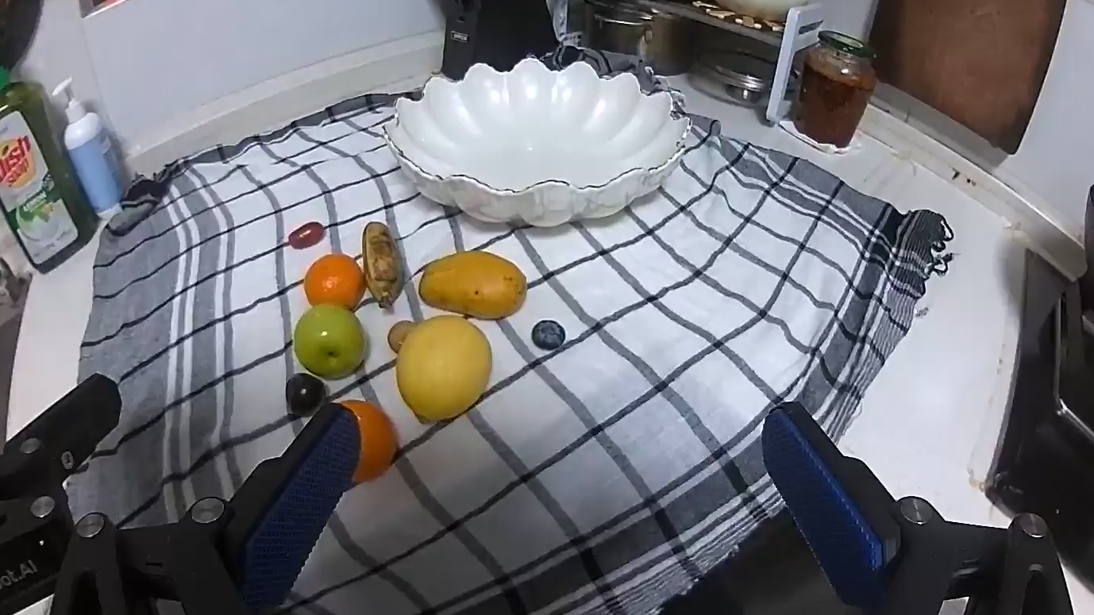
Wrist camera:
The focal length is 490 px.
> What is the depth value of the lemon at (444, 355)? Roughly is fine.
Approximately 26 cm
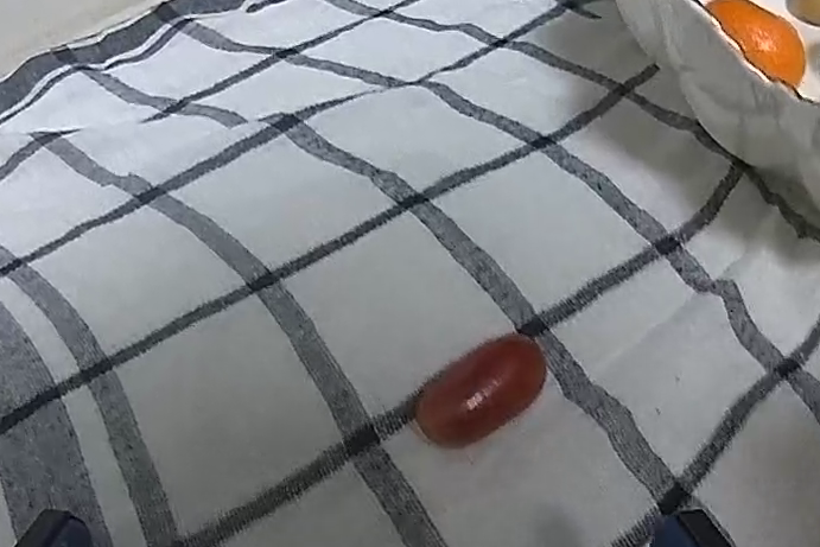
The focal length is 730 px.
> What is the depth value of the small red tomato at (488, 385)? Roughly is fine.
Approximately 16 cm
